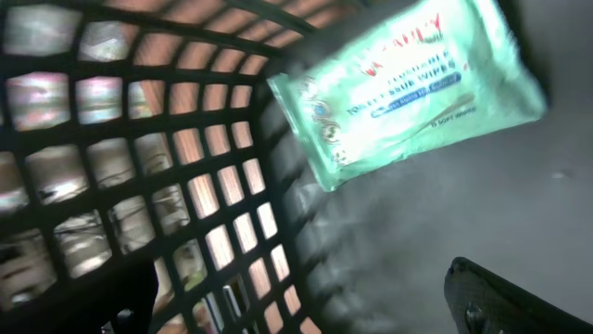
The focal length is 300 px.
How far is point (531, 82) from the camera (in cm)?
14.5
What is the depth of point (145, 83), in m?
0.154
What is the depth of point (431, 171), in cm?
18.8
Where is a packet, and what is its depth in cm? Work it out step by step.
Location: (427, 84)
Opposite edges: (374, 27), (435, 148)
Size in the image = sqrt((435 - 374)**2 + (148 - 27)**2) = 136 px
True size ~ 7.5 cm
Depth = focal length * true size / size in the image = 300 * 7.5 / 136 = 16.5 cm
